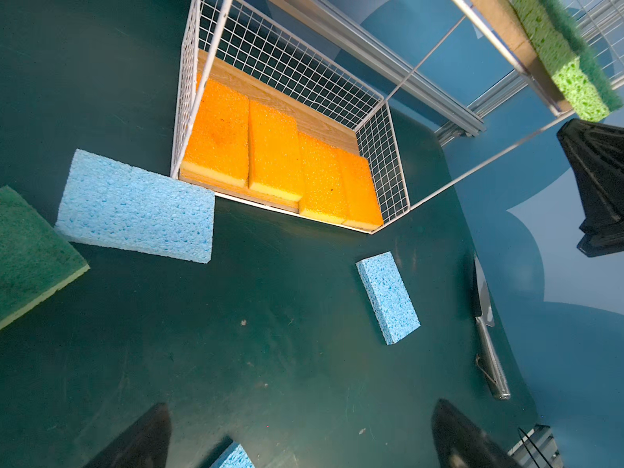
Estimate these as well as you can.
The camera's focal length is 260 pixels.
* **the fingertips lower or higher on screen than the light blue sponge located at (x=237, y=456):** higher
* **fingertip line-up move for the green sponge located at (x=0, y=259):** left: 20.2 cm; up: 0.4 cm
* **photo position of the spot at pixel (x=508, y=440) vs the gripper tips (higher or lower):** lower
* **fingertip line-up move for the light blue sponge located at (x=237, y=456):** left: 5.4 cm; down: 14.9 cm
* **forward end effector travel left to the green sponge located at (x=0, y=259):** 9.4 cm
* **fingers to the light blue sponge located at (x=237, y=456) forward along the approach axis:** 6.0 cm
